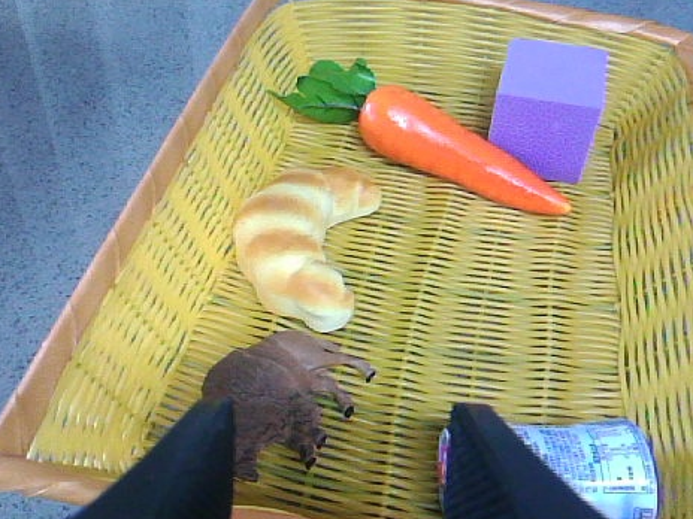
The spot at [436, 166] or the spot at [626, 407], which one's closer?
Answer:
The spot at [626, 407].
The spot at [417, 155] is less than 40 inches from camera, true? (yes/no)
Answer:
Yes.
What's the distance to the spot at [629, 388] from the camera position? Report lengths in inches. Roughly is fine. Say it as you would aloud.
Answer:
Fourteen inches.
